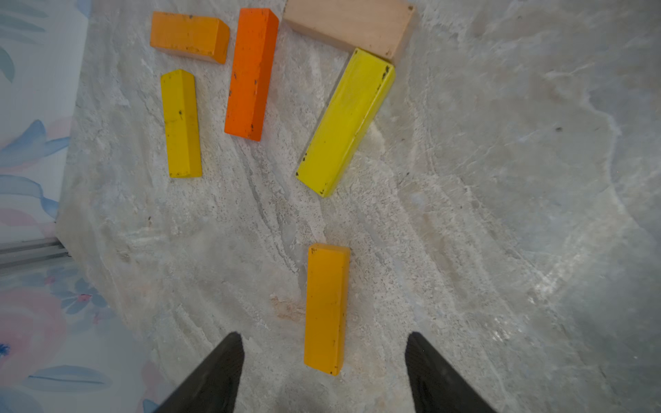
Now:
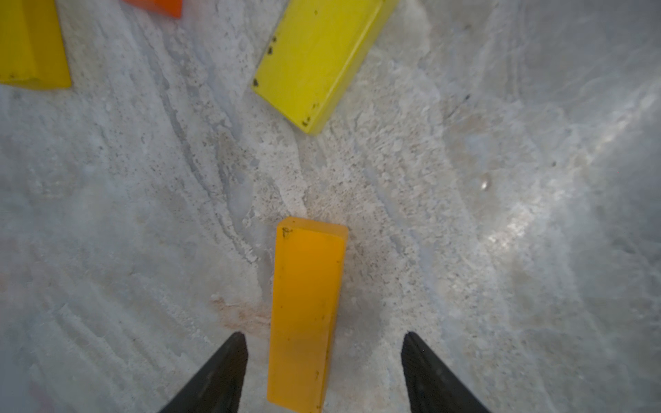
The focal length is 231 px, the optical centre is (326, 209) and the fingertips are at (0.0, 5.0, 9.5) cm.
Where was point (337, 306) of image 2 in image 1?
[347, 299]
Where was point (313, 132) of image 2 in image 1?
[326, 195]
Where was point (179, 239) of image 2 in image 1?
[252, 259]
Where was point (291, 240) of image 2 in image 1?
[317, 255]
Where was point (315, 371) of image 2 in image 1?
[332, 340]
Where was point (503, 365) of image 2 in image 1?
[456, 340]
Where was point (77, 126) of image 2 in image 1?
[202, 195]
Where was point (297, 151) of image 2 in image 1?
[319, 205]
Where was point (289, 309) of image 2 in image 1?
[316, 303]
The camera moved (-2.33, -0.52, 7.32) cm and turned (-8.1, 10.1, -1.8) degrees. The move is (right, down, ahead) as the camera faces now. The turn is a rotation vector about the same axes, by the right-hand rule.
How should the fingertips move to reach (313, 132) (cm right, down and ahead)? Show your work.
Same point in image 1: (326, 195)
Lens distortion: small, but non-square pixels can throw off triangulation
Estimated depth ≈ 9.0 cm
Right of the camera ≈ -0.5 cm
Down from the camera ≈ -2.8 cm
From the fingertips = (right, down, depth) − fingertips = (-0.5, -2.8, 9.0) − (0.0, 5.0, 9.5) = (-0.5, -7.8, -0.5) cm
Between the fingers? no
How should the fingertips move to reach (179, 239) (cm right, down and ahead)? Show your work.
Same point in image 1: (252, 259)
Lens distortion: small
Corrected for the turn = (252, 259) rotated by (8.1, -10.1, 1.8) degrees = (205, 225)
Shift in x = 205 − 179 = 26 px
Pixels from centre = 205 − 326 = -121 px
Depth = (focal length × move right − pixels from centre × move ahead) / shift = (231 × (-2.33) − (-121) × 7.32) / 26 = (-538.23 − (-885.72)) / 26 = 347.49 / 26 = 13.4 cm
Right of the camera = (x − centre x) × depth / focal length = (179 − 326) × 13.4 / 231 = -8.5 cm
Down from the camera = (y − centre y) × depth / focal length = (239 − 209) × 13.4 / 231 = 1.7 cm
From the fingertips = (right, down, depth) − fingertips = (-8.5, 1.7, 13.4) − (0.0, 5.0, 9.5) = (-8.5, -3.3, 3.9) cm
Between the fingers? no
